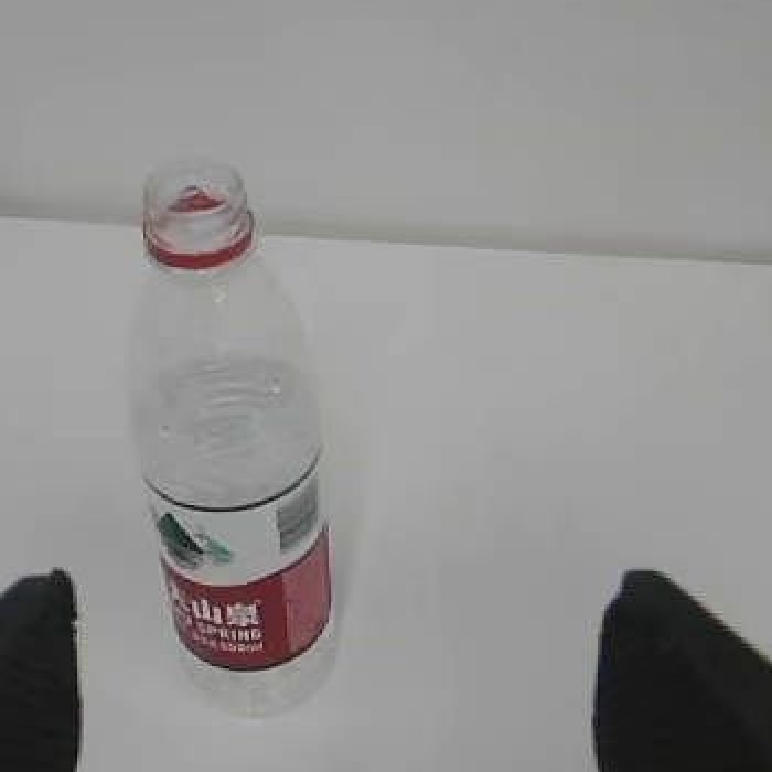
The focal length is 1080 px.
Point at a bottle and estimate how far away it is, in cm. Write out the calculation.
Pixel: (226, 415)
Edge pixels: (137, 450), (318, 424)
Apparent span = sqrt((318 - 137)^2 + (450 - 424)^2) = 183 px
True span ≈ 5.8 cm
Depth = focal length * true span / apparent span = 1080 * 5.8 / 183 = 34.2 cm
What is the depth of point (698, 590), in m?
0.464
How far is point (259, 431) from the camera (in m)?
0.335
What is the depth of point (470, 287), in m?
0.628
